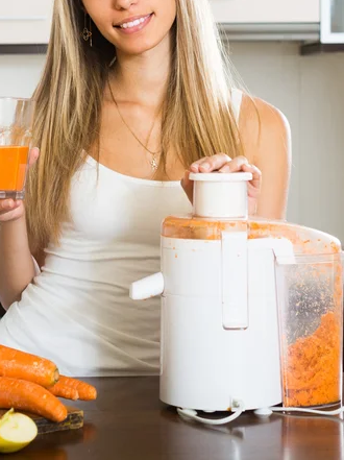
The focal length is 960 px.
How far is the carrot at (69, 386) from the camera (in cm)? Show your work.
Endpoints: (49, 388), (95, 398)
True size ≈ 5.4 cm
Apparent size = √((95 - 49)² + (398 - 388)²) = 47 px
Depth = focal length · true size / apparent size = 960 · 5.4 / 47 = 110.3 cm
